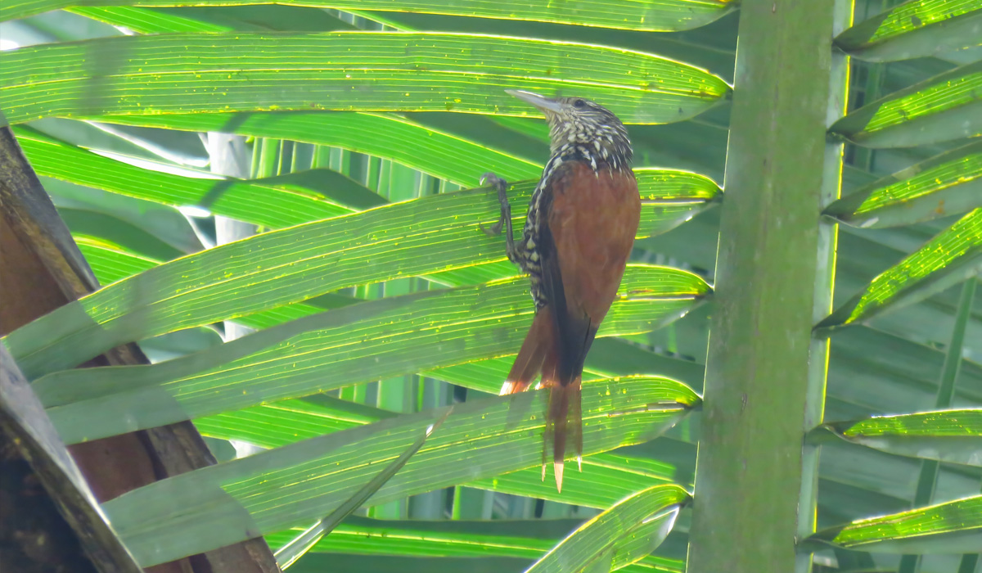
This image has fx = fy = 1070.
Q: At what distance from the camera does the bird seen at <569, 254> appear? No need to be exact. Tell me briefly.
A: About 0.56m.
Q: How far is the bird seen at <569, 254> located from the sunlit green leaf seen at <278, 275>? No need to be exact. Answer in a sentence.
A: I'd say 0.17m.
